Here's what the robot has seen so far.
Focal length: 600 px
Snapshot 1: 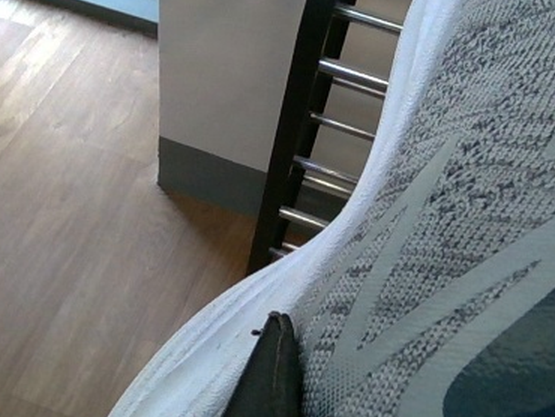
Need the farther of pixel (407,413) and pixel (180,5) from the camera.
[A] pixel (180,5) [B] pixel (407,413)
[A]
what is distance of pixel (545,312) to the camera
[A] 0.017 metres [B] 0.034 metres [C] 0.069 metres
[C]
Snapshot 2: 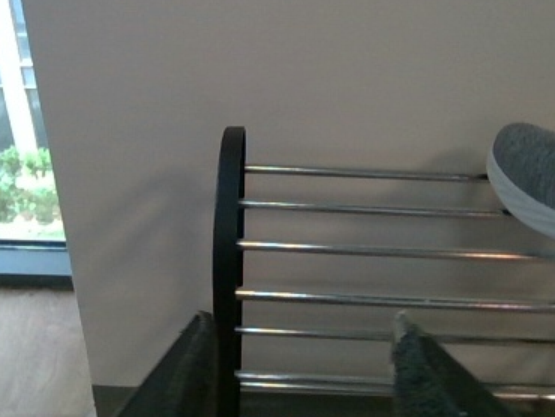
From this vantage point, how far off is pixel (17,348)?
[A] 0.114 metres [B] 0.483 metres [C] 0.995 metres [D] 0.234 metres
[C]
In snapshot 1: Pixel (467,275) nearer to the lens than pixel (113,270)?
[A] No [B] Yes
[B]
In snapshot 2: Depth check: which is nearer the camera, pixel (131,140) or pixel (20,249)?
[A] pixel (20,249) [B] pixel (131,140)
[B]
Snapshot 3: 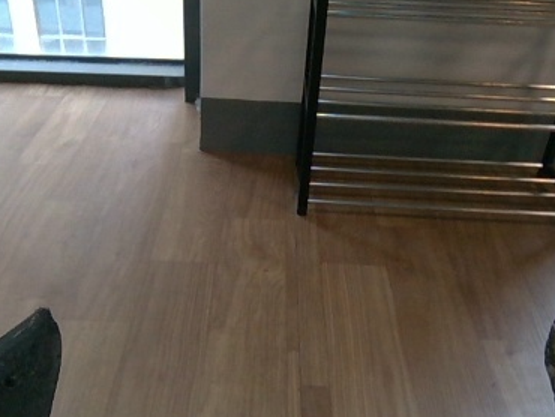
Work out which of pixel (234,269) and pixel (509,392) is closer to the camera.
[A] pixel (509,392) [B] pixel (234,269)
[A]
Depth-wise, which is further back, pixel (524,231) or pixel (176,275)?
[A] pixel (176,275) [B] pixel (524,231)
[B]
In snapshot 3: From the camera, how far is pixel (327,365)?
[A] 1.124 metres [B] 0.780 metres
[B]
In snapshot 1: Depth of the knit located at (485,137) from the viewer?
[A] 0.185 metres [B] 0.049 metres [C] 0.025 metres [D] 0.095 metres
[D]
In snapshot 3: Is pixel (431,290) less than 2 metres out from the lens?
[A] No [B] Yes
[B]
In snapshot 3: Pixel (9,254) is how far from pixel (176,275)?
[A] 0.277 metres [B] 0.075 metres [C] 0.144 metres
[A]
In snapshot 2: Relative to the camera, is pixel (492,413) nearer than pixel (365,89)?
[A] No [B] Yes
[B]
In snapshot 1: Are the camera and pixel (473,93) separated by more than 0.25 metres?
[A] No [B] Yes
[A]
